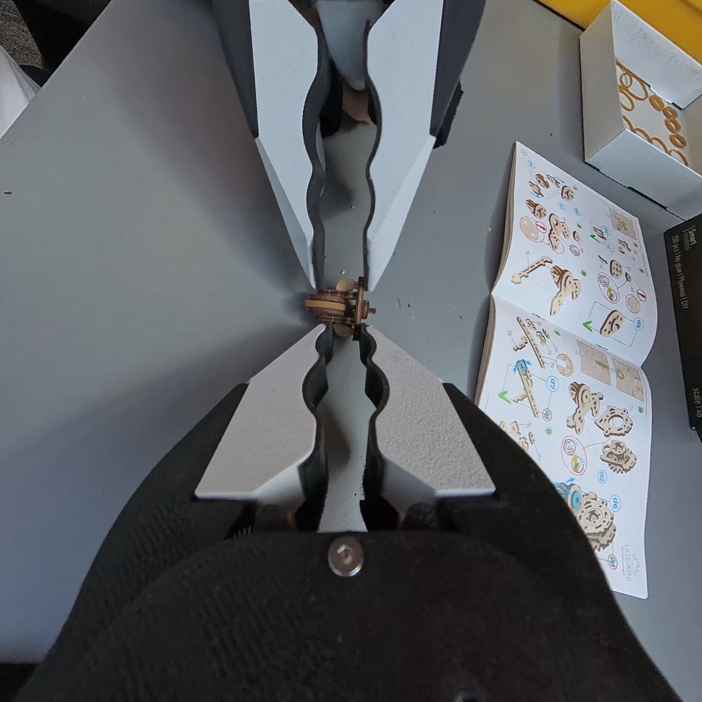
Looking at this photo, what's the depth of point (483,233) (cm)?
It's roughly 21.4 cm from the lens.
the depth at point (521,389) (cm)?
Estimated at 18.3 cm.
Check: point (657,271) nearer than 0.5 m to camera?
Yep
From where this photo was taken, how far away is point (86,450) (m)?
Roughly 0.117 m from the viewpoint.
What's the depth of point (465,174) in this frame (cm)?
Looks like 22.2 cm.
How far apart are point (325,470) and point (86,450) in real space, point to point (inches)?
The distance is about 3.8 in.
